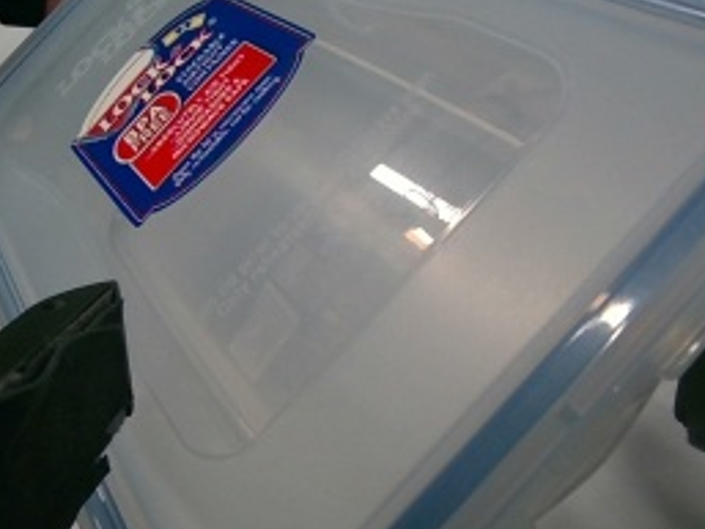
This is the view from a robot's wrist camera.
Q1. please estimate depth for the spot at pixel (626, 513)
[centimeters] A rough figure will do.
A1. That's 12cm.

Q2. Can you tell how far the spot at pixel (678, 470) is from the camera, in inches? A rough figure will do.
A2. 5in from the camera.

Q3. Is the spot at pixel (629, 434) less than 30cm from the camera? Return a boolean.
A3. true

